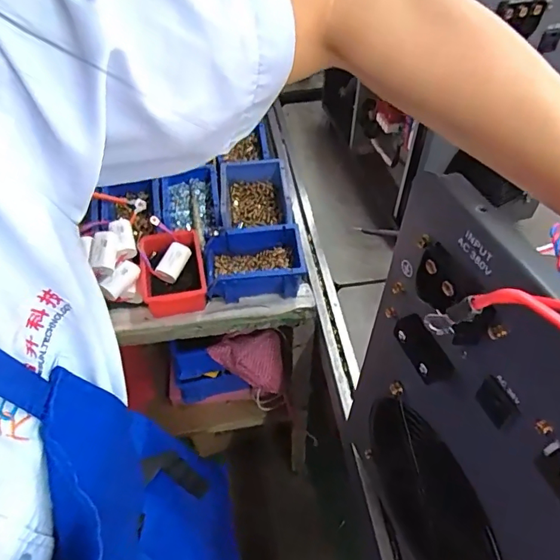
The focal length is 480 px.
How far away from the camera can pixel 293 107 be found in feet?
4.068

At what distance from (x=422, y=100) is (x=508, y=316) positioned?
0.421 ft

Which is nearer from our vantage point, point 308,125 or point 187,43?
point 187,43

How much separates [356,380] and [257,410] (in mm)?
388

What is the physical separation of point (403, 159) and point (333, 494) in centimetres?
91.9

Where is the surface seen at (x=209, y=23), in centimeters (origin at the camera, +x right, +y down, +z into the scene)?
(-3.4, -12.4, 23.3)

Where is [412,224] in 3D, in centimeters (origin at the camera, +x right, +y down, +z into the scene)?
(9.2, -3.9, 33.3)

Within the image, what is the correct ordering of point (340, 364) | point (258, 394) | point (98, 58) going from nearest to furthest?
point (98, 58) < point (340, 364) < point (258, 394)

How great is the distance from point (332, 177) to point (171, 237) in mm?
394

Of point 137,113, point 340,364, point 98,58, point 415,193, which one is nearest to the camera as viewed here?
point 98,58

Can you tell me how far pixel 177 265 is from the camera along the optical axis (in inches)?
30.29

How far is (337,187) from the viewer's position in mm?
1006

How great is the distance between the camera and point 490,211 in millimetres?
271

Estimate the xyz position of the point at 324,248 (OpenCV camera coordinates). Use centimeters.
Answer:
(8.8, -6.0, 92.9)

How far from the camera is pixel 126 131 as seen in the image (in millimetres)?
246

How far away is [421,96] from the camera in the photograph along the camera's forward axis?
261mm

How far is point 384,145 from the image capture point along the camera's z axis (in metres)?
0.953

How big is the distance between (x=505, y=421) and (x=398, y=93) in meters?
0.205

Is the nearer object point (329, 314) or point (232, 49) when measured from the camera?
point (232, 49)

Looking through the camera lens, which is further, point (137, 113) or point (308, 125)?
point (308, 125)

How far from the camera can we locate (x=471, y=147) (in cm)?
26.9

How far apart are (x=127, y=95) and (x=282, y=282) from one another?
540mm

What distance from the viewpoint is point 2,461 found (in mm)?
223
